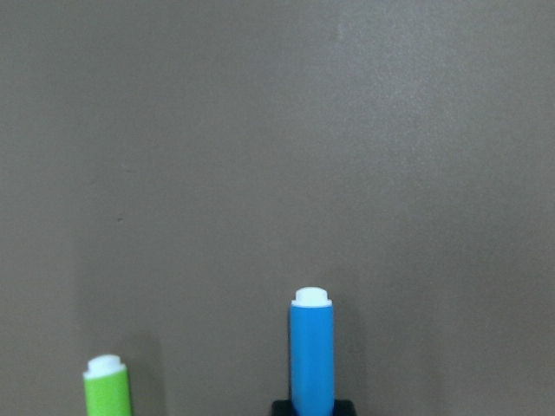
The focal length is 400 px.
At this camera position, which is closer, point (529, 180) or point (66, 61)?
point (529, 180)

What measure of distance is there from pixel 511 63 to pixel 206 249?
0.485 ft

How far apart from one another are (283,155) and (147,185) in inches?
2.37

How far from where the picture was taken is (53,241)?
17.5 cm

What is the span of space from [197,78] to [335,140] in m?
0.068

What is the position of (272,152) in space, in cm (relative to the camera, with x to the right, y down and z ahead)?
(-0.2, -2.3, 17.0)

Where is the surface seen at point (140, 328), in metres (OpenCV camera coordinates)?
(-0.057, 0.051, 0.165)

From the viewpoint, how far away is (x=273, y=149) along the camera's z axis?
171 mm

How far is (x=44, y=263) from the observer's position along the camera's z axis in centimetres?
17.4

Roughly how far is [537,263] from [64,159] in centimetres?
20.2

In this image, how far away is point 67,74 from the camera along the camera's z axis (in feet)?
0.611

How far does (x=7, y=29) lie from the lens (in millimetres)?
194

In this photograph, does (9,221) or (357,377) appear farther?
(9,221)

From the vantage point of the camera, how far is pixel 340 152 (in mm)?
167

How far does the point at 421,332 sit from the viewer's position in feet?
0.505

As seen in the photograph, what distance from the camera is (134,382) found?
162mm

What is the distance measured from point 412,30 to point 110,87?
0.136 meters

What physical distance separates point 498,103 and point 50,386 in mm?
219

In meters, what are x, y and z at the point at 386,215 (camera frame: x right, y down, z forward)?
(0.044, 0.004, 0.162)

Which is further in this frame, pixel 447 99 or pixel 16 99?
pixel 16 99

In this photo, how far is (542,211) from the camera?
15.5 cm
